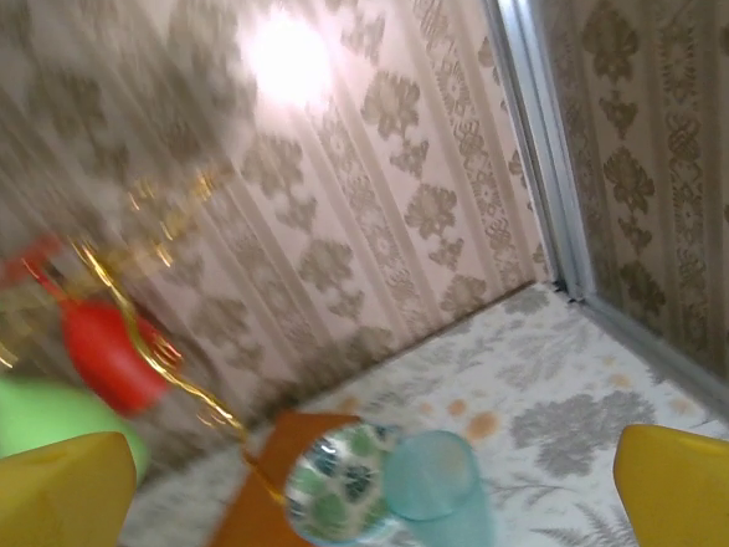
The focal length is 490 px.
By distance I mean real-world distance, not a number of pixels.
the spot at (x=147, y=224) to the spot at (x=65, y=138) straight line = 10.7 centimeters.
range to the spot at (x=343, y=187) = 54.2 centimeters.
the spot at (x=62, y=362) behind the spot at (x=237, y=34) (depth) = 9.4 centimeters.
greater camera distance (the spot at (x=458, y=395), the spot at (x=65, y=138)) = The spot at (x=458, y=395).
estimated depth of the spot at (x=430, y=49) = 50.1 centimeters.
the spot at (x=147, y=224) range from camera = 50.5 centimeters.
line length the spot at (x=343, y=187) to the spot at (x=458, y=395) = 26.7 centimeters.
